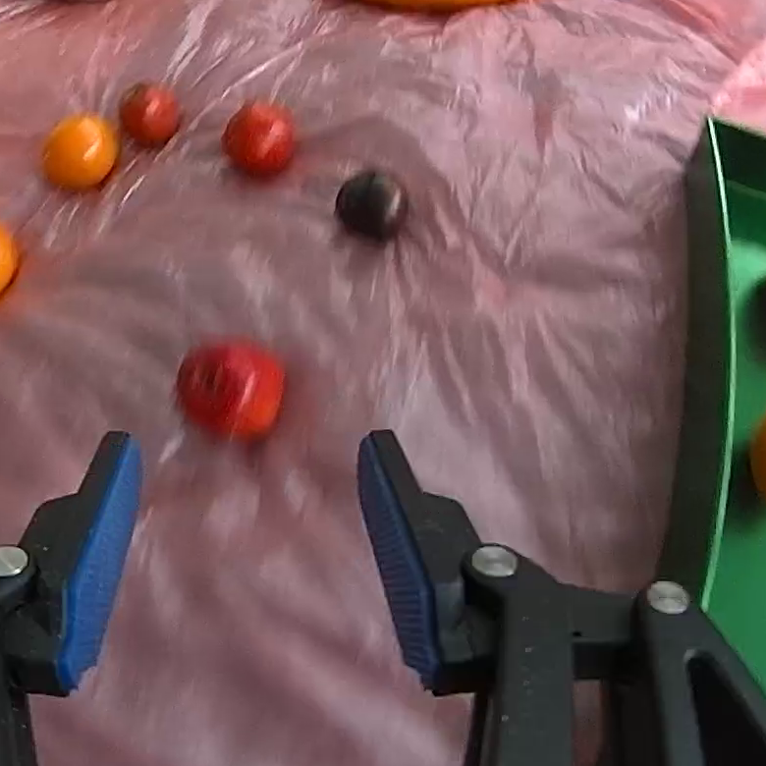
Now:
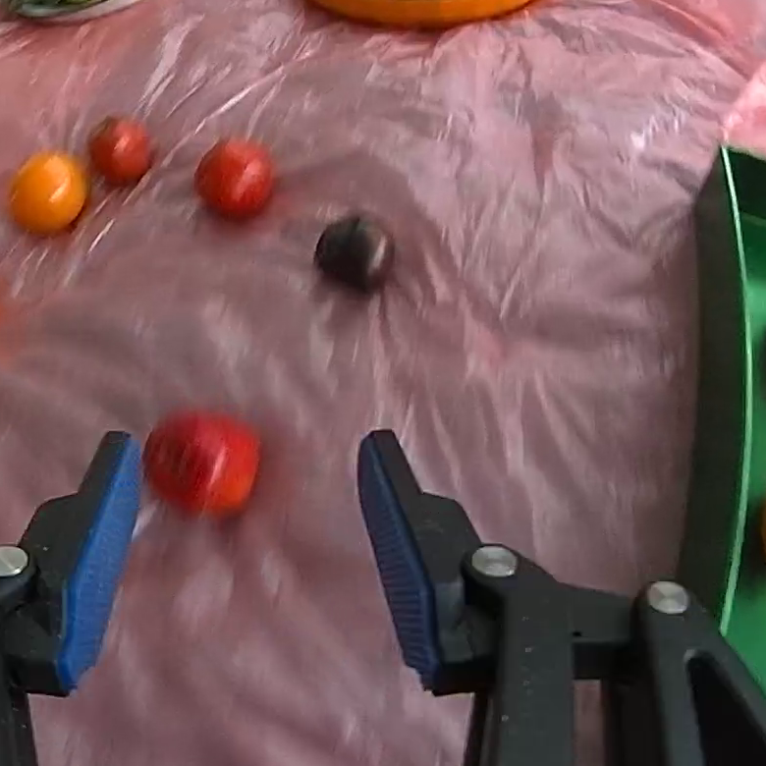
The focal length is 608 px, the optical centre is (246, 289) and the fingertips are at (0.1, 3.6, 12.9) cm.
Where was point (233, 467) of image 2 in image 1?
[261, 390]
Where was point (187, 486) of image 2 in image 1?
[218, 408]
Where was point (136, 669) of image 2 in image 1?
[166, 585]
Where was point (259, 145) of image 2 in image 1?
[282, 109]
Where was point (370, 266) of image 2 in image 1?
[387, 215]
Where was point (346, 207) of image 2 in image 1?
[362, 164]
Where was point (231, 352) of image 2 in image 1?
[257, 292]
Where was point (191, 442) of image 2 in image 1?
[223, 366]
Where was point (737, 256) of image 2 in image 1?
[721, 220]
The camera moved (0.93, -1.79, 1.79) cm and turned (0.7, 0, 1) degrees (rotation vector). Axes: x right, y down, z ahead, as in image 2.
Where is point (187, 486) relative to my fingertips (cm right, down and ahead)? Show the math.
In image 1: (218, 408)
Lens distortion: too large to triangulate
Estimated depth ≈ 17.0 cm
Right of the camera ≈ -1.7 cm
Down from the camera ≈ 5.7 cm
Offset = (right, down, depth) - fingertips = (-1.7, 5.7, 17.0) - (0.1, 3.6, 12.9) = (-1.8, 2.1, 4.1) cm
Would closing now pinch that exact spot? no
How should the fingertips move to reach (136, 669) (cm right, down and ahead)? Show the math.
In image 1: (166, 585)
Lens distortion: too large to triangulate
Estimated depth ≈ 15.2 cm
Right of the camera ≈ -3.3 cm
Down from the camera ≈ 11.2 cm
Offset = (right, down, depth) - fingertips = (-3.3, 11.2, 15.2) - (0.1, 3.6, 12.9) = (-3.4, 7.6, 2.3) cm
Would closing now pinch that exact spot? no
